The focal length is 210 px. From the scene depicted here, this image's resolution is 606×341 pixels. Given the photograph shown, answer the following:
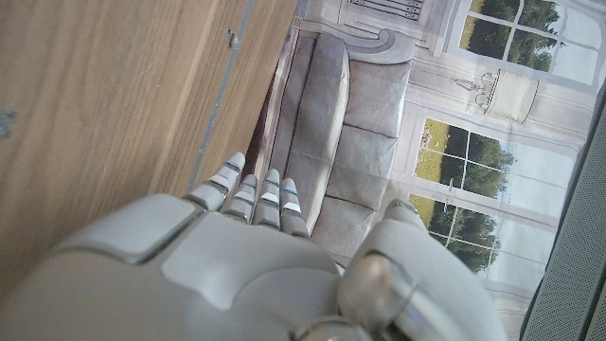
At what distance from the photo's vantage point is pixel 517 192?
1.836 feet

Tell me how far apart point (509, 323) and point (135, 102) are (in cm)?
92.8

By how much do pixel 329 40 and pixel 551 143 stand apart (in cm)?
65.4

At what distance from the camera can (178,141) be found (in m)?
0.240

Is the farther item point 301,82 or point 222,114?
point 301,82

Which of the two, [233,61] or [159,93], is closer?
[159,93]

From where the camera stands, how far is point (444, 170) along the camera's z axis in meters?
0.555

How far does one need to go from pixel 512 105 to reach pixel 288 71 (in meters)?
0.617

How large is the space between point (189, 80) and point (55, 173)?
0.450 ft

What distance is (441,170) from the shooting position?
555mm

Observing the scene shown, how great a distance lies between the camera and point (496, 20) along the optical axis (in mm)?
561

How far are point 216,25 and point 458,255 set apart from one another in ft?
2.264

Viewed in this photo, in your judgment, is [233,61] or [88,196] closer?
[88,196]

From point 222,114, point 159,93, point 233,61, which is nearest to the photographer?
point 159,93

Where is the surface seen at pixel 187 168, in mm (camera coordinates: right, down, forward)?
(-159, -12, 282)

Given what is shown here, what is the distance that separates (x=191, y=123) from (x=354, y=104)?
1.359ft

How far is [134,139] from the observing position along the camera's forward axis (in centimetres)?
17.7

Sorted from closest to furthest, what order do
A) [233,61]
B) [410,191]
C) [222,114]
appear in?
[233,61] < [222,114] < [410,191]

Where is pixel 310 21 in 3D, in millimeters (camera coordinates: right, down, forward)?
(11, -386, 561)

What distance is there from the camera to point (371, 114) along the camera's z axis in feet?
1.811

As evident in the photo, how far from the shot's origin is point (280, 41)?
51.9 cm

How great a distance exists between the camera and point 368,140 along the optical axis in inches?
21.62

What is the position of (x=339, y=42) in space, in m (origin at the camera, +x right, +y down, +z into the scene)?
(0.089, -0.335, 0.562)
